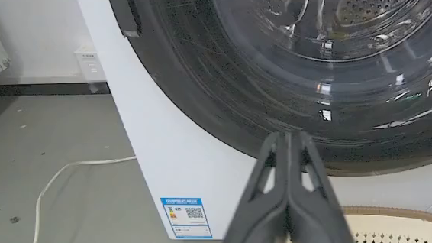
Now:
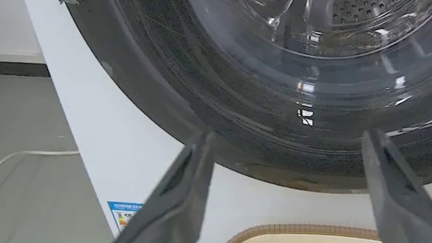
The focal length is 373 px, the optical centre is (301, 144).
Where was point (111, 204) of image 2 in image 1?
[163, 200]
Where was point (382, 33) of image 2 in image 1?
[383, 38]
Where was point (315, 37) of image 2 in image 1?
[328, 44]
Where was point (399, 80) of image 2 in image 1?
[399, 78]
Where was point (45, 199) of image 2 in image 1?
[99, 203]
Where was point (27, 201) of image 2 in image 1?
[84, 205]
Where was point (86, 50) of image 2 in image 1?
[141, 72]
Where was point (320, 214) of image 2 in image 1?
[343, 197]
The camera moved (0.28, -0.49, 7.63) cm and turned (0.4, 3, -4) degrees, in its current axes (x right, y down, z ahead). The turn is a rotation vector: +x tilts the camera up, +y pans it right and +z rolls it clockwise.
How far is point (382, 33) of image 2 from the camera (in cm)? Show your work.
Match in image 1: (383, 38)
Lens distortion: small
Without the rotation = (383, 38) rotated by (-0.4, -3, 4) degrees = (370, 47)
Disparity in y = 47 - 33 = 14 px
Pixels from centre = 47 - 144 = -97 px
Depth = (focal length · move down - pixels from centre · move ahead) / disparity = (373 · (-0.49) - (-97) · 7.63) / 14 = (-182.77 - (-740.11)) / 14 = 557.34 / 14 = 39.8 cm
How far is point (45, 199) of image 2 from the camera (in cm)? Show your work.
Match in image 1: (99, 203)
Lens distortion: too large to triangulate
Estimated depth ≈ 69.4 cm
